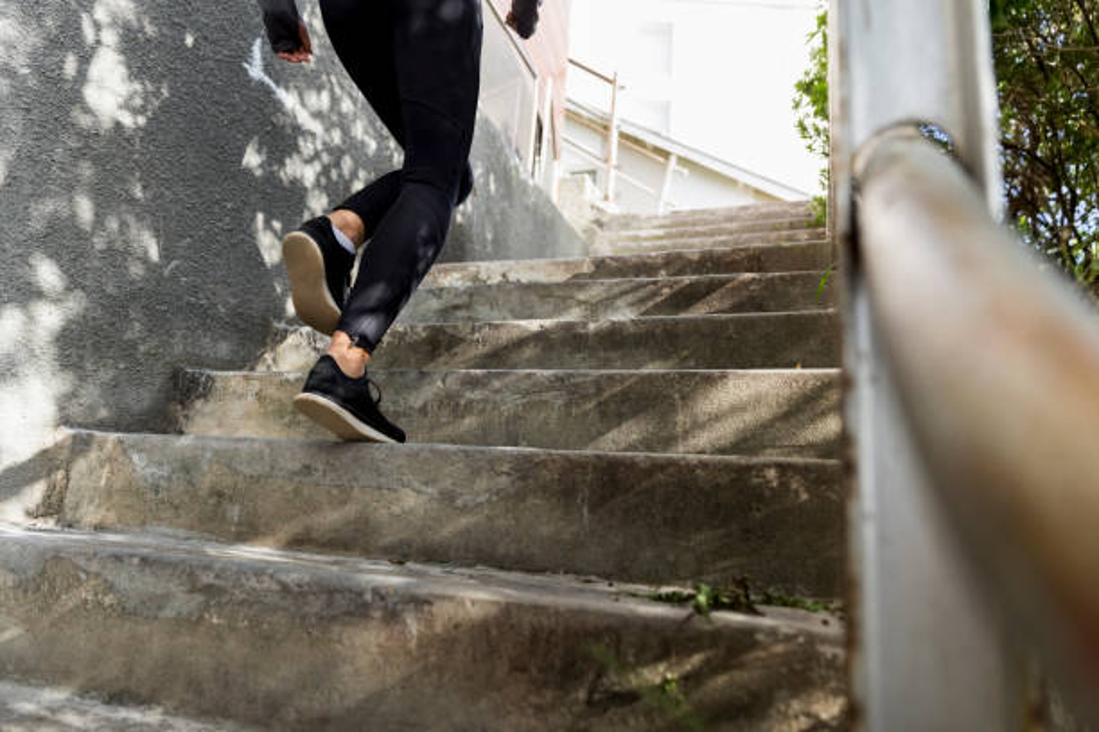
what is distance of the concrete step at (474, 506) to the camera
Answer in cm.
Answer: ~164.1 centimetres
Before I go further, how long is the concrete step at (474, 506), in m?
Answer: ~1.335 metres
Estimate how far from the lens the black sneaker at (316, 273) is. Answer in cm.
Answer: ~175.8 centimetres
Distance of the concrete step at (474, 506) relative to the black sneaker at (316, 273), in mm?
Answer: ~522 millimetres
